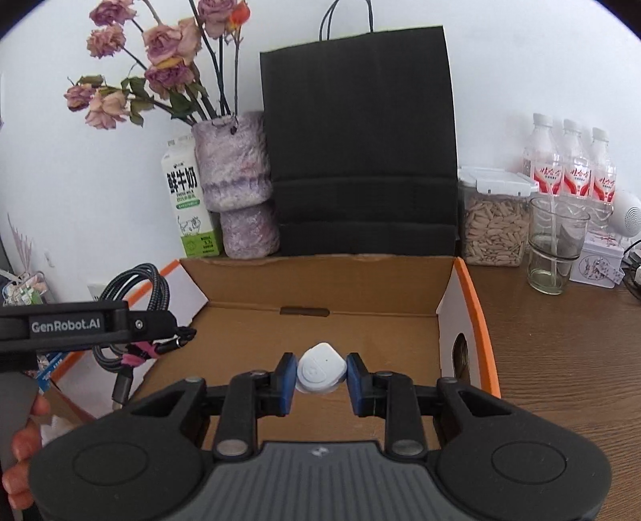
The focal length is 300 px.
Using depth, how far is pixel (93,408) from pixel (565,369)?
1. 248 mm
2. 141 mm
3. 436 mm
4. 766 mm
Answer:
3.
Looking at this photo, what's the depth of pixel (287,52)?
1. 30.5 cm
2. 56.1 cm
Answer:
1.
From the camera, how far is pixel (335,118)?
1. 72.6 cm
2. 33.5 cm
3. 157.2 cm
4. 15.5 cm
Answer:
2.
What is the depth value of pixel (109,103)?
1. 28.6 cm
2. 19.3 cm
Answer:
1.
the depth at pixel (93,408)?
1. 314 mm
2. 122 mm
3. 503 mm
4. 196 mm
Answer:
4.
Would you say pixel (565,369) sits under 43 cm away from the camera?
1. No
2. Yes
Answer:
2.
